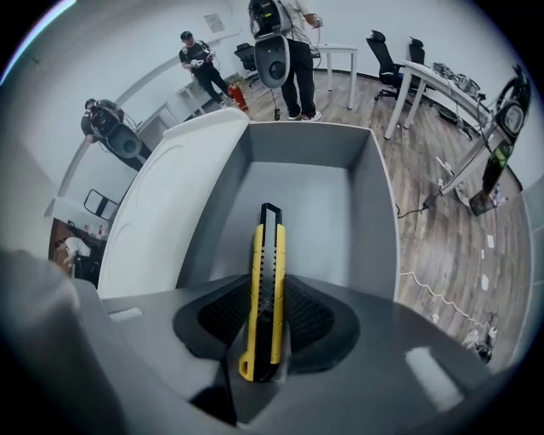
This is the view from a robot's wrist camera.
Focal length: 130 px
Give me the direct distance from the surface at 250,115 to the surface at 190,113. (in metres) 1.734m
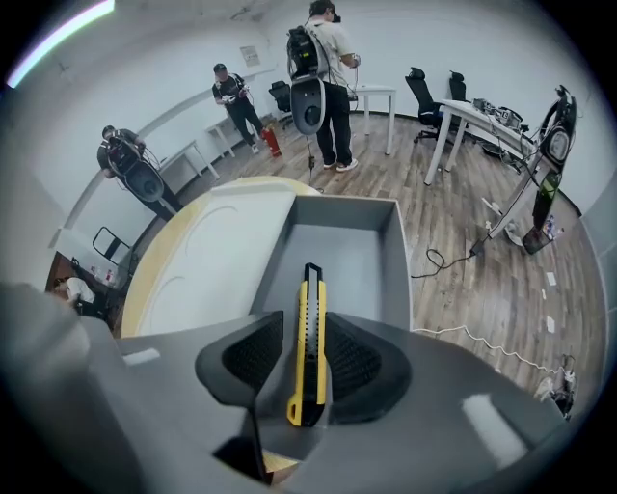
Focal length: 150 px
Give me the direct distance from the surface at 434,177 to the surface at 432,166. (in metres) 0.244m
